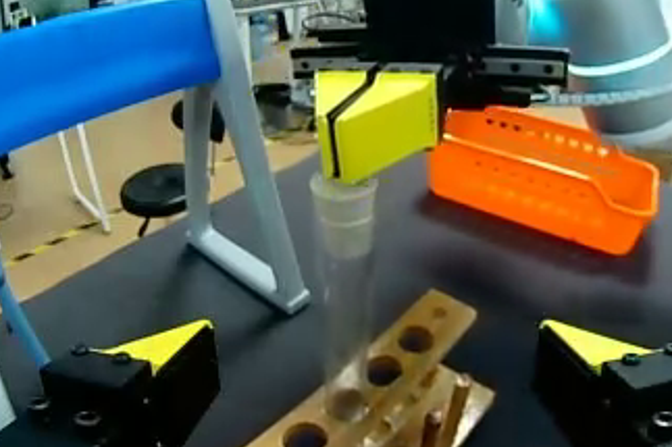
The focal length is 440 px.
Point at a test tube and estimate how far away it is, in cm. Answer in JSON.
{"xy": [344, 206], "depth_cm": 13.1}
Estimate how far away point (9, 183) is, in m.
2.054
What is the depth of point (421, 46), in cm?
20.8
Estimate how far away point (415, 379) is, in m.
0.221
